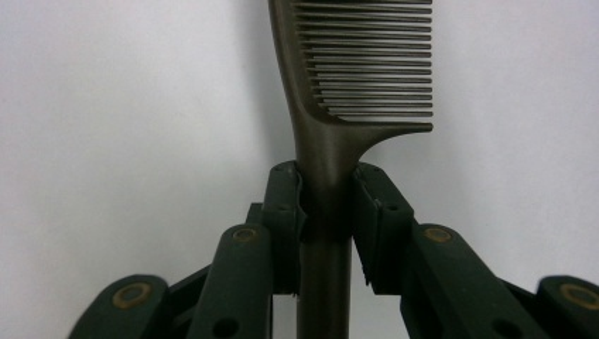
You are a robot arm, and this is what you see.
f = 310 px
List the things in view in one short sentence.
There is a dark comb, a black two-jaw gripper and a plain whitish surface.

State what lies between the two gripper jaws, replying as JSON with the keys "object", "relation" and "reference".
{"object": "comb handle", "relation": "between", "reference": "gripper jaws"}

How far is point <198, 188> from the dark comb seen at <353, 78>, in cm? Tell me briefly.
Approximately 7.4 centimetres.

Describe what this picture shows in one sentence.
A dark comb is positioned with its handle between the black jaws of a gripper, against a plain pale surface.

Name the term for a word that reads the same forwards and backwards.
A palindrome

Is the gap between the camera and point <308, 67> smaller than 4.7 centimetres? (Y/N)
N

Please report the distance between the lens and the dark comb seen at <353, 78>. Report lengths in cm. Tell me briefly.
8.0 centimetres, roughly.

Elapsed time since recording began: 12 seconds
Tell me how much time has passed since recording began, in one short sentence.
12 seconds have passed since recording began.

